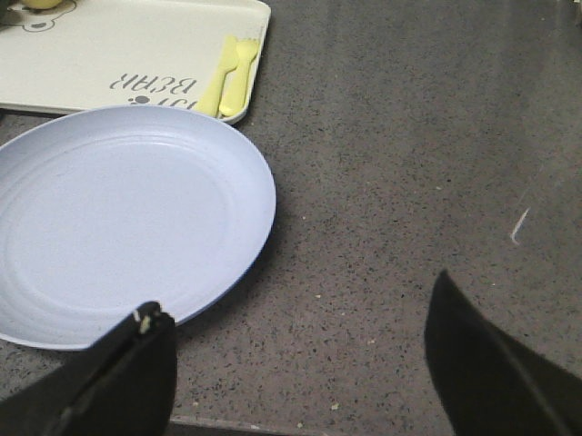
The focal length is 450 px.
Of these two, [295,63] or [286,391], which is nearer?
[286,391]

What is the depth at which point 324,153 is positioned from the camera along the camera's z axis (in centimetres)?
40.8

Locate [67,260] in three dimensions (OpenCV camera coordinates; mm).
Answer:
(-155, 37, 318)

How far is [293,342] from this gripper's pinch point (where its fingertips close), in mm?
175

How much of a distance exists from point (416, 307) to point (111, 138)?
28.6cm

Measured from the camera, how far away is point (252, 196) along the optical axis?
1.132ft

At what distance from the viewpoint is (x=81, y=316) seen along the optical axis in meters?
0.289

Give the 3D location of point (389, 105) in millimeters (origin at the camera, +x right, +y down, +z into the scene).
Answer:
(104, -104, 461)

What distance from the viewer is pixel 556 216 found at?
0.365m

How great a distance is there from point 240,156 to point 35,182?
0.547 ft

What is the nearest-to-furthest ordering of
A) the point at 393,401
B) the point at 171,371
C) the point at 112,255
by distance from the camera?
1. the point at 171,371
2. the point at 393,401
3. the point at 112,255

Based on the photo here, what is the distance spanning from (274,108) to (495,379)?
0.396 m

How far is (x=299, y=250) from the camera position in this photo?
333 mm

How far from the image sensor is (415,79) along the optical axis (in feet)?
1.629

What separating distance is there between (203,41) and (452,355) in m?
0.505

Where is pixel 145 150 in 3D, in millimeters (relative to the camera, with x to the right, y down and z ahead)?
(-126, -50, 396)

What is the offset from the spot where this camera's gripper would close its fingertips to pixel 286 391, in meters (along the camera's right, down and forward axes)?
(-0.004, 0.076, 0.146)

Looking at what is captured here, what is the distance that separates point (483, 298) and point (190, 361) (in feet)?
0.655

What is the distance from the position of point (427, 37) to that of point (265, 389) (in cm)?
47.6

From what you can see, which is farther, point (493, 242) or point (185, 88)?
point (185, 88)

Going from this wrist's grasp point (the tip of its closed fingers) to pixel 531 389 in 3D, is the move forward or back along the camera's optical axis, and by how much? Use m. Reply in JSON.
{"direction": "back", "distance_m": 0.046}

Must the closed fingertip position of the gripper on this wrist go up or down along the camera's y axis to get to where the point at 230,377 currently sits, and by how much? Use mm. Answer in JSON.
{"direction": "down", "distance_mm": 69}

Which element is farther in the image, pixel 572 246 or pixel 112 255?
pixel 572 246

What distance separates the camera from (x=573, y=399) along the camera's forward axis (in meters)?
0.068

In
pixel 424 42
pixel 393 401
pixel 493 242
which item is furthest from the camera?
pixel 424 42

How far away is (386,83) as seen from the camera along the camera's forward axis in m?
0.490

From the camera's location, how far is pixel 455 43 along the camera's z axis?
55.7 cm
